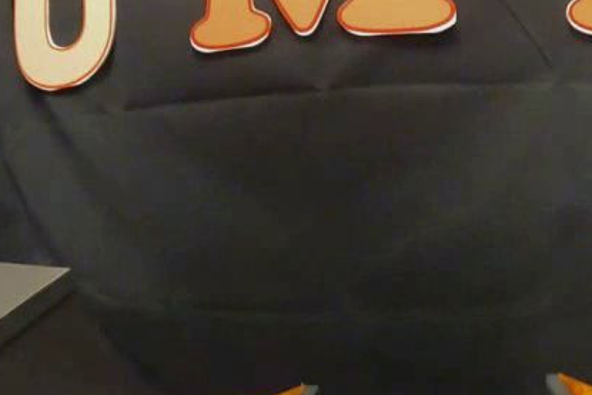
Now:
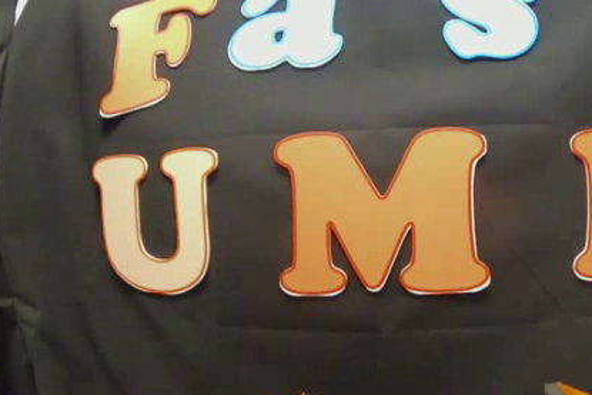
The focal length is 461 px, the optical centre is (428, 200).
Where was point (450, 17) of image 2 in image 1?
out of view
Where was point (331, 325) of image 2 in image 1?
[254, 88]
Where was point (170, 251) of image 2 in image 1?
[76, 34]
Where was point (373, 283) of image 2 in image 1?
[303, 24]
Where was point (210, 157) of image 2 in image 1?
out of view
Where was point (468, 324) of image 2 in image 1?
[431, 79]
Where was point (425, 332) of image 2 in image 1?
[375, 90]
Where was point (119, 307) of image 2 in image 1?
[30, 121]
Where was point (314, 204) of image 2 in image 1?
out of view
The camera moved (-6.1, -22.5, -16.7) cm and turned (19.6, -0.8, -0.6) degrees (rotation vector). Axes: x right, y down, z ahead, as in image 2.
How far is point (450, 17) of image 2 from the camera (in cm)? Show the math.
In image 1: out of view, so can't triangulate
Depth ≈ 84.8 cm
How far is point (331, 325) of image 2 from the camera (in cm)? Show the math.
In image 1: (254, 88)
Lens distortion: too large to triangulate
Depth ≈ 79.1 cm
